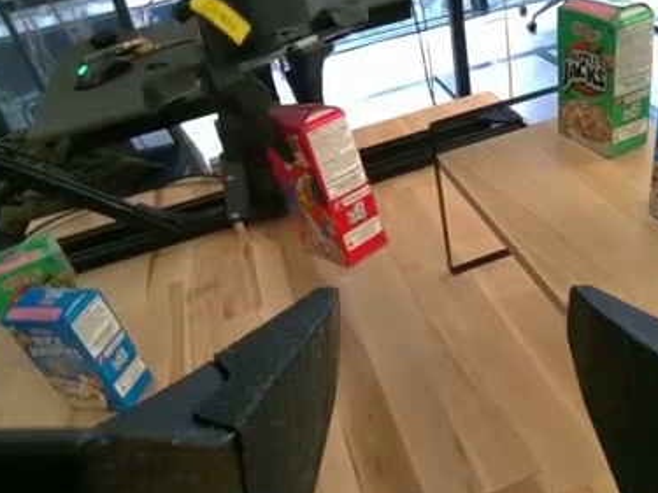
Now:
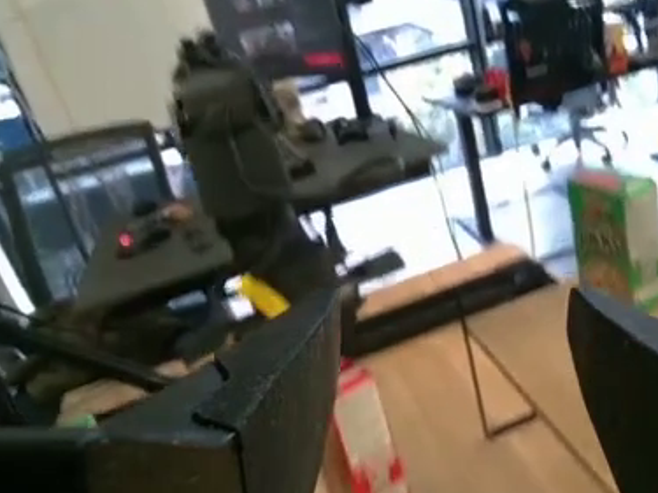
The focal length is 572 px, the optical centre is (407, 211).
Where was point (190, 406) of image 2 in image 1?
on the gripper
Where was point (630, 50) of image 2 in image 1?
out of view
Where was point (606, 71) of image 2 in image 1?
out of view
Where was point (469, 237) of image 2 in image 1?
[447, 94]
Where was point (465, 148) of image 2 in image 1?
[450, 1]
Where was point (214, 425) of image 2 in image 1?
on the gripper
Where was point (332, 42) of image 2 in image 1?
out of view
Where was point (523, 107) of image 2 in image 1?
out of view
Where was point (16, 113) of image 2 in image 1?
out of view
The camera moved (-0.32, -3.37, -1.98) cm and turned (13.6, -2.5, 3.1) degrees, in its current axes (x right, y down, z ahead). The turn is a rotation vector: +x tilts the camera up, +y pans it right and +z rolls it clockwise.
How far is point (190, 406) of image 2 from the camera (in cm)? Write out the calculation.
Same point in image 1: it moves with the camera, so can't triangulate
Estimated depth ≈ 6.3 cm
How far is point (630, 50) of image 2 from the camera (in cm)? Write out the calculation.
Same point in image 1: out of view, so can't triangulate
Estimated depth ≈ 284.6 cm
